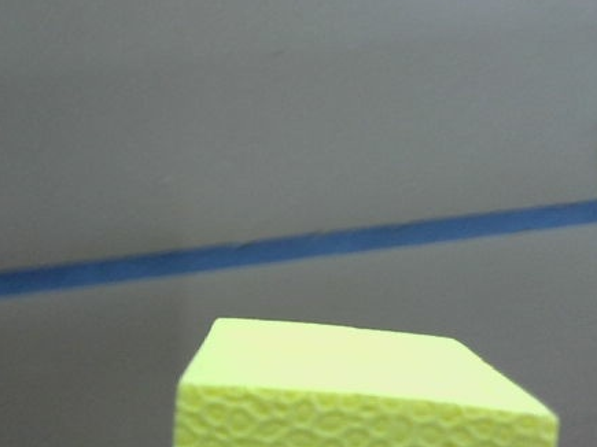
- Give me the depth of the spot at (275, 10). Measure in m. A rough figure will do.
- 0.27 metres
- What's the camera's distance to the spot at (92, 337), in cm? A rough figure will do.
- 24 centimetres
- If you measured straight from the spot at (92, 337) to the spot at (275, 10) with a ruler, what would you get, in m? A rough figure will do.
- 0.15 metres
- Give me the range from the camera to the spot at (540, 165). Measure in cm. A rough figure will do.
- 27 centimetres
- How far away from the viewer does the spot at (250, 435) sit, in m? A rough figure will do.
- 0.11 metres
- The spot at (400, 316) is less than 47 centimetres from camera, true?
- yep
